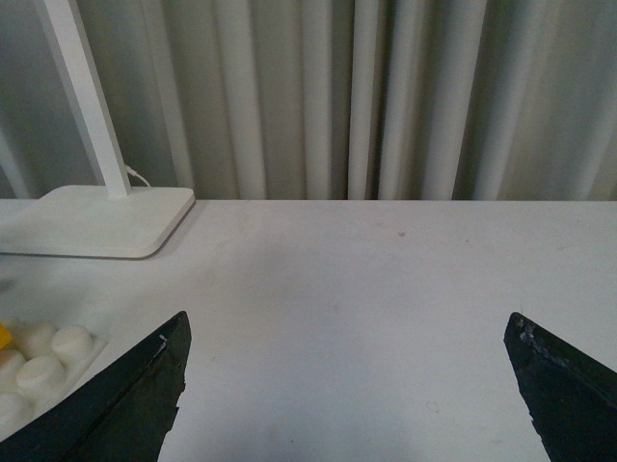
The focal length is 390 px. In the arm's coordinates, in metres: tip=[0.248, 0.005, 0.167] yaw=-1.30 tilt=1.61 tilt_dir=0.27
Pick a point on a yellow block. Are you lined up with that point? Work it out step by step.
Yellow block: at (5, 336)
Spot straight below the gripper: below the picture
Error right in the picture ≈ -0.224 m
Error up in the picture ≈ 0.124 m
Picture right, in the arm's axes = (cos(yaw), sin(yaw)) = (cos(-1.30), sin(-1.30)) = (0.267, -0.964)
Picture up, in the arm's axes = (-sin(yaw), cos(yaw)) = (0.964, 0.267)
Move = error right · picture right + error up · picture up = -0.224 · (0.267, -0.964) + 0.124 · (0.964, 0.267) = (0.060, 0.249) m
Target = tip + move = (0.248, 0.005) + (0.060, 0.249) = (0.308, 0.254) m
Length of the move = √(0.060² + 0.249²) = 0.256 m
Lined up (within 0.02 m)? 0.256 ≥ 0.02, so no
